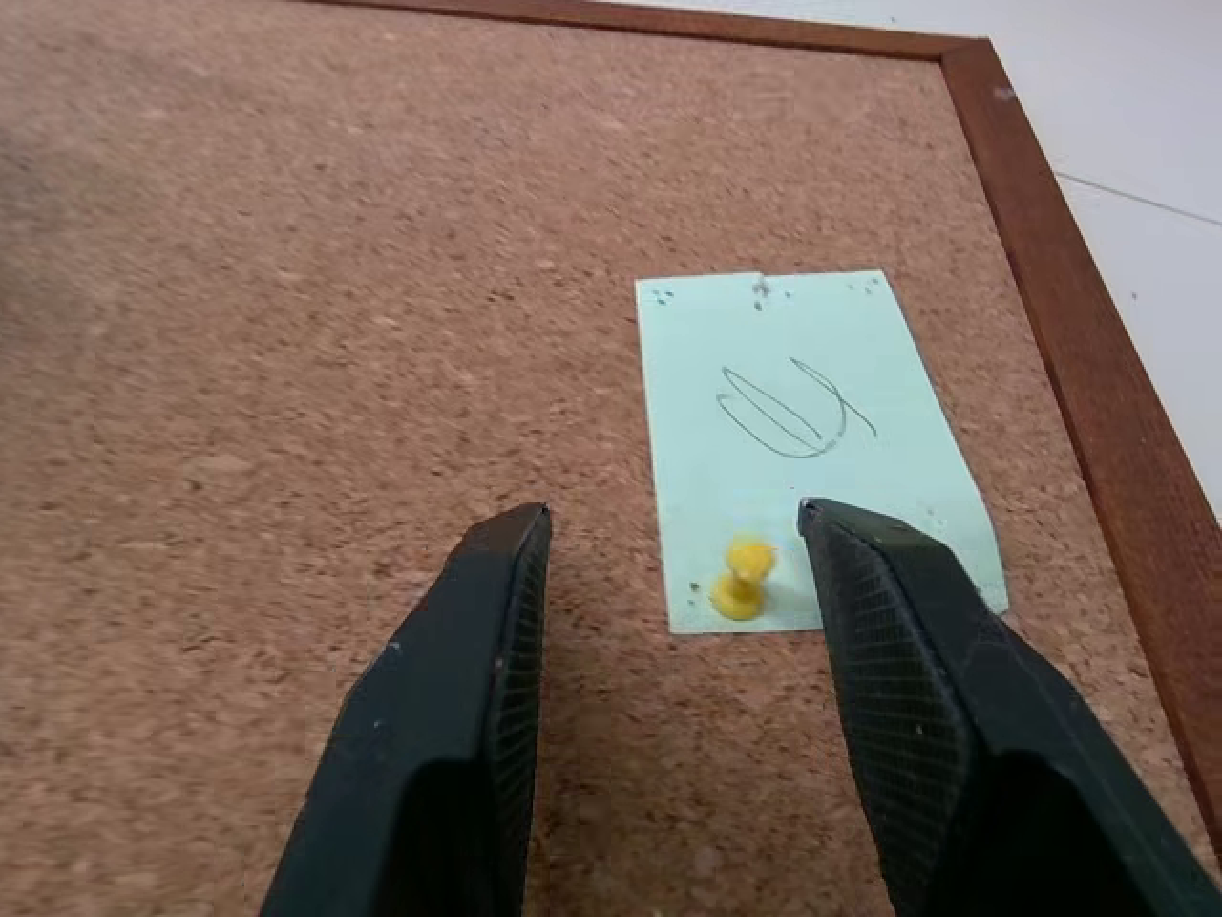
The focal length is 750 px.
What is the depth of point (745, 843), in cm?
8.9
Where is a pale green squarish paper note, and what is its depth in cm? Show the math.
Location: (816, 348)
Endpoints: (653, 461), (950, 433)
Span in the image = sqrt((950 - 653)**2 + (461 - 433)**2) = 298 px
Real span ~ 5.4 cm
Distance from the camera = focal length * real span / span in the image = 750 * 5.4 / 298 = 13.6 cm
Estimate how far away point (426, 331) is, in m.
0.142
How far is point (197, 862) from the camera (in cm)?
8.5
